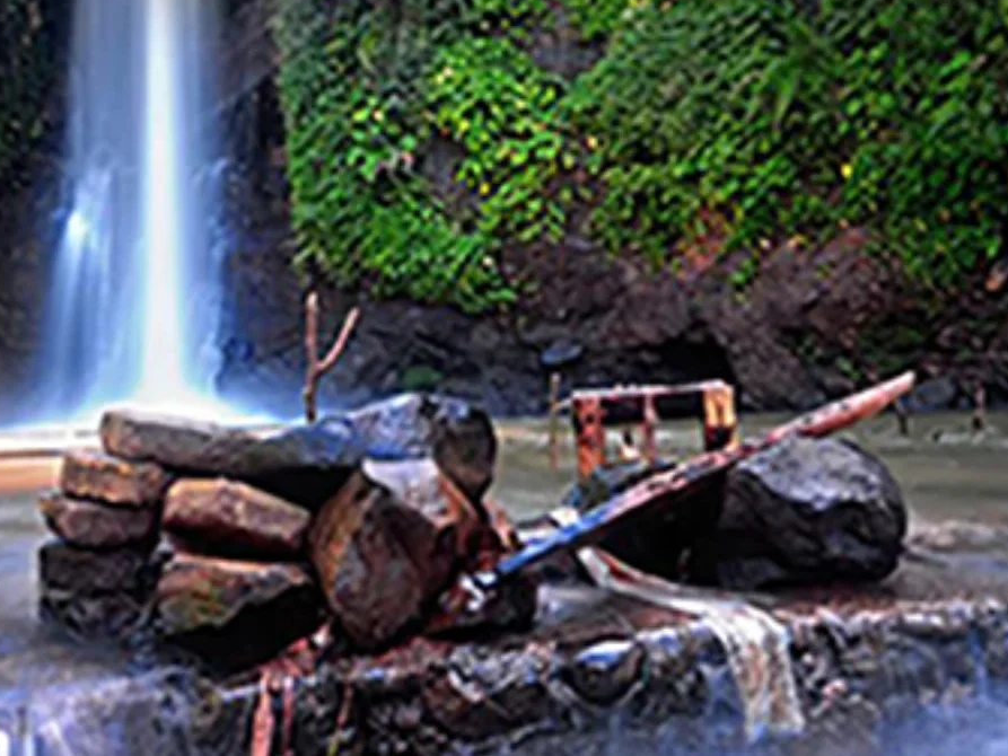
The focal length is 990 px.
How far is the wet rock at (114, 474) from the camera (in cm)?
321.7
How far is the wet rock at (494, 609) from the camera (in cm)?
311.3
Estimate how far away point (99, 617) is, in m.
3.236
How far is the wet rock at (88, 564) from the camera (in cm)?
324.0
